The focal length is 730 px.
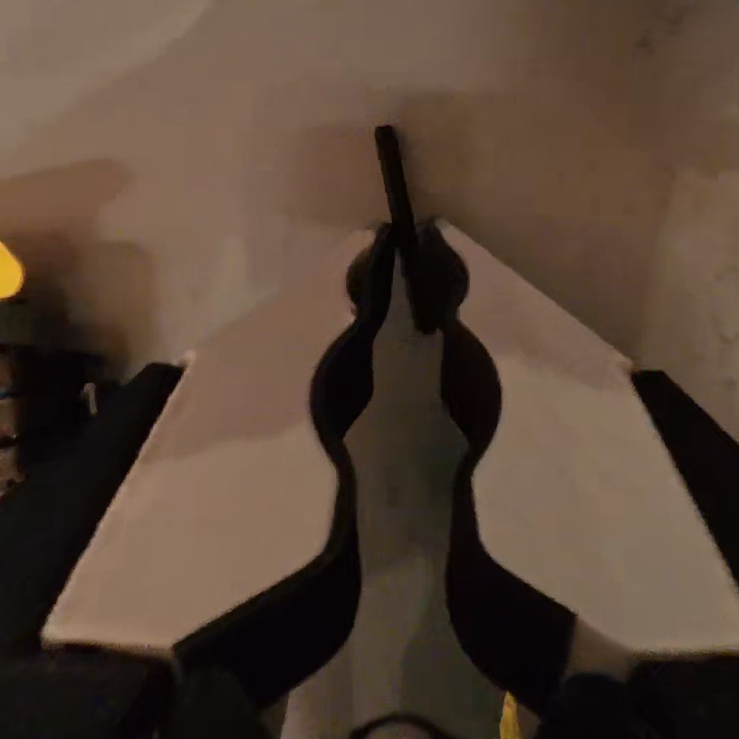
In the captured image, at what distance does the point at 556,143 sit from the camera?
161 millimetres

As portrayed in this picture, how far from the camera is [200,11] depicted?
16.0 cm

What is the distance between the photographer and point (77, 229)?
158 mm

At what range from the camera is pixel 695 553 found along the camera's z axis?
2.84 inches

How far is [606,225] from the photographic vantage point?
0.527 ft

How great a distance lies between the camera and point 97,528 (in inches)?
3.05

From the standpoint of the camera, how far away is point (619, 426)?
3.40 inches

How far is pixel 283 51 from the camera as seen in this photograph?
0.16 m

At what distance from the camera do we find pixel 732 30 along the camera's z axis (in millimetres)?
162
